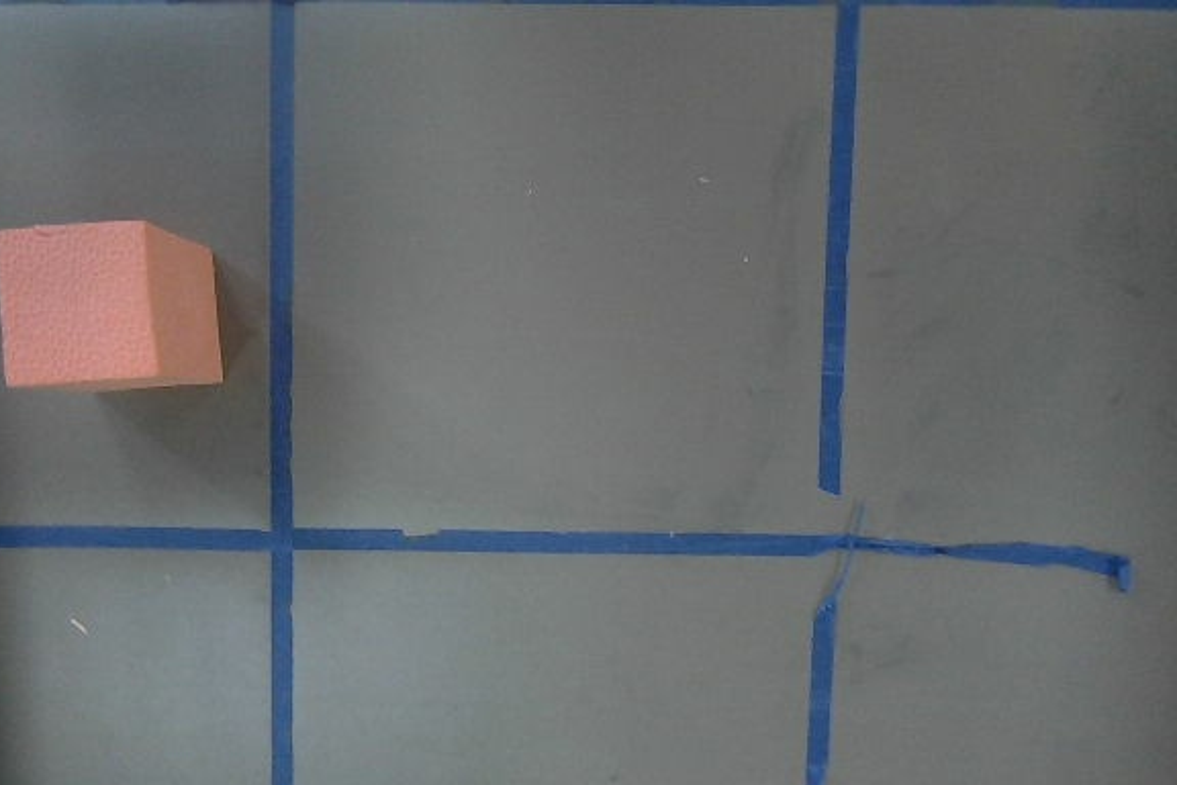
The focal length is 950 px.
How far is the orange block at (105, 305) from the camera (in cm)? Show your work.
True size ≈ 8.2 cm
Endpoints: (1, 313), (215, 298)
Apparent size = √((215 - 1)² + (313 - 298)²) = 215 px
Depth = focal length × true size / apparent size = 950 × 8.2 / 215 = 36.2 cm
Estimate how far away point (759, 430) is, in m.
0.42
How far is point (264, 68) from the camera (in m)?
0.41
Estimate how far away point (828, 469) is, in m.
0.42
